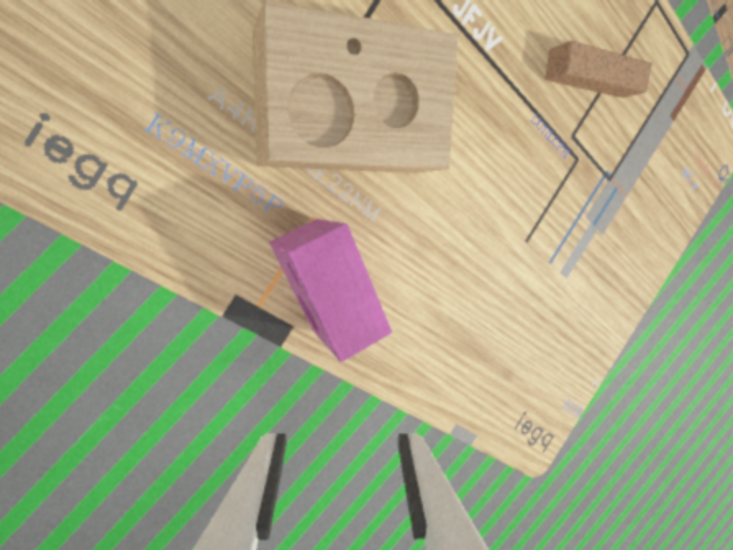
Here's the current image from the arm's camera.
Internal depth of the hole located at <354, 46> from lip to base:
6mm
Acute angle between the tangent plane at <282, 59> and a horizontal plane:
0°
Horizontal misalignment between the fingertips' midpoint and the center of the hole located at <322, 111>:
103mm
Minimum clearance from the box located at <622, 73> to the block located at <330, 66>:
93mm
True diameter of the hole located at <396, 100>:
25mm
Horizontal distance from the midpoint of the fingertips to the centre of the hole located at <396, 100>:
125mm
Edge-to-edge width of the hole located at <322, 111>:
32mm
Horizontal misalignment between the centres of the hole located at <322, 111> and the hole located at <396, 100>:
39mm
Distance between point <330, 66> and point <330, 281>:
98mm
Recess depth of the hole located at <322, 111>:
7mm
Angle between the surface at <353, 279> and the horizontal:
0°
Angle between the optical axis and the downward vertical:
25°
